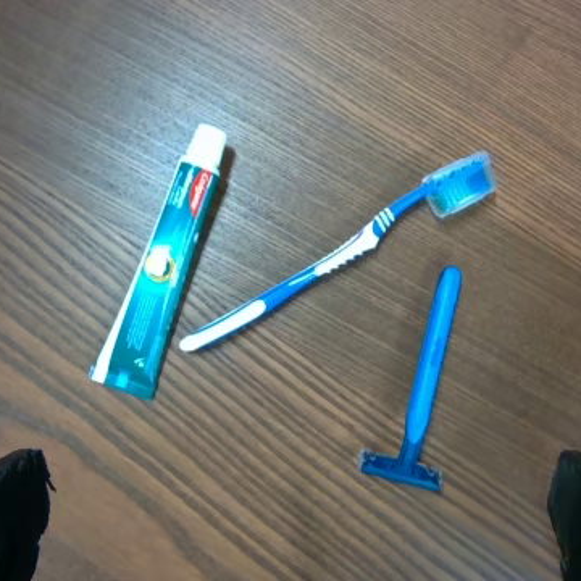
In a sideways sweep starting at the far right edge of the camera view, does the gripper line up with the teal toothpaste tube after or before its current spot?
After
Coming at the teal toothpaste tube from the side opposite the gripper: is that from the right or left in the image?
Left
